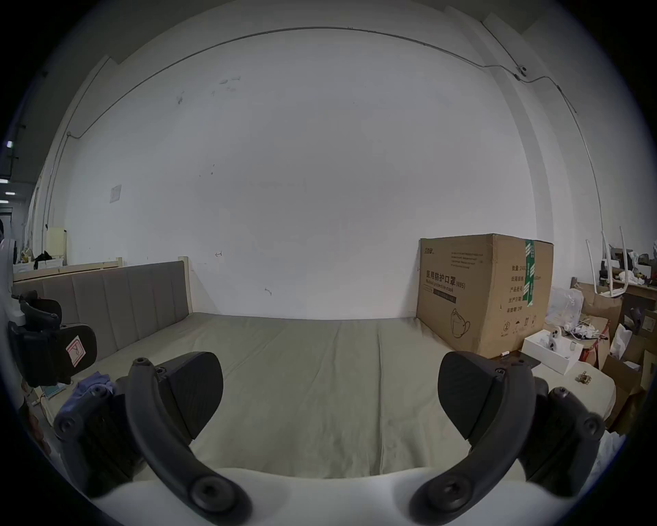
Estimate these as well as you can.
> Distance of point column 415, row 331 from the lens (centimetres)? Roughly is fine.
90 cm
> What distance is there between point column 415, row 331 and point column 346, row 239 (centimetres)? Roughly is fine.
63 cm
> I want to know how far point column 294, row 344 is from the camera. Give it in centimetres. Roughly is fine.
80 cm
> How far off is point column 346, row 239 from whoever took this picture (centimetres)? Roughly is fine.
110 cm
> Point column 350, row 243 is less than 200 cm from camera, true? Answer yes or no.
Yes
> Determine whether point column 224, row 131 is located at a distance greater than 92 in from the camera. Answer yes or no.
No
